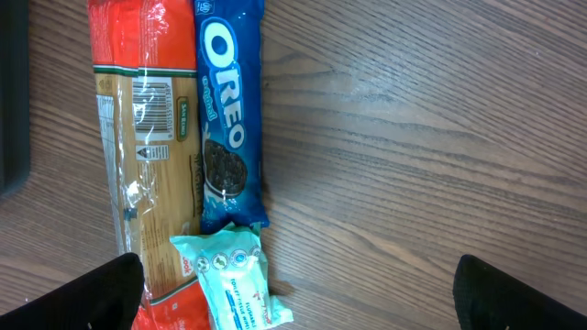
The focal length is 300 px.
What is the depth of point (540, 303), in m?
0.064
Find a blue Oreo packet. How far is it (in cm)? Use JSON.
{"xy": [227, 17], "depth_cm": 19.9}
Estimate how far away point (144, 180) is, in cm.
21.6
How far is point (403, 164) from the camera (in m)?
0.262
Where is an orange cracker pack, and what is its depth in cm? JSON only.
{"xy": [141, 28], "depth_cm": 19.1}
